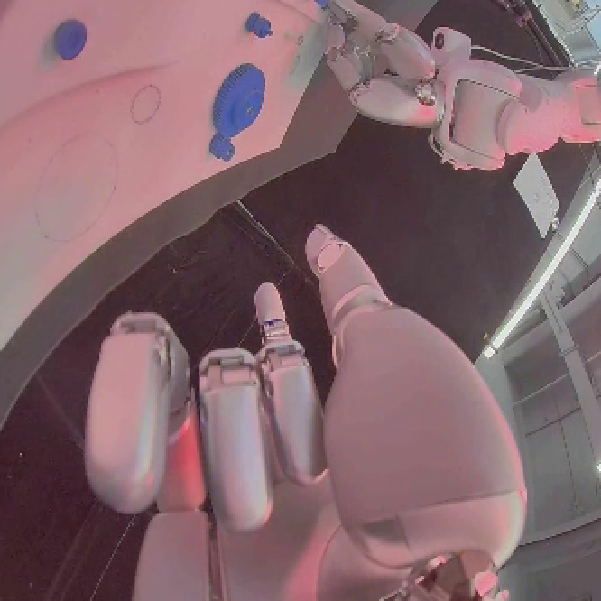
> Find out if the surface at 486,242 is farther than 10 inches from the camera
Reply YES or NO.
YES.
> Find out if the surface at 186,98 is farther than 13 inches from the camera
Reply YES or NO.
NO.
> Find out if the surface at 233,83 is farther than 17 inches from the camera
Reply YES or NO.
NO.
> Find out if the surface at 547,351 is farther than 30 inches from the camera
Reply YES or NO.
YES.
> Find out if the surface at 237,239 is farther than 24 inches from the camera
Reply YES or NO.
YES.
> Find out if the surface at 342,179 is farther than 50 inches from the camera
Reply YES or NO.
NO.
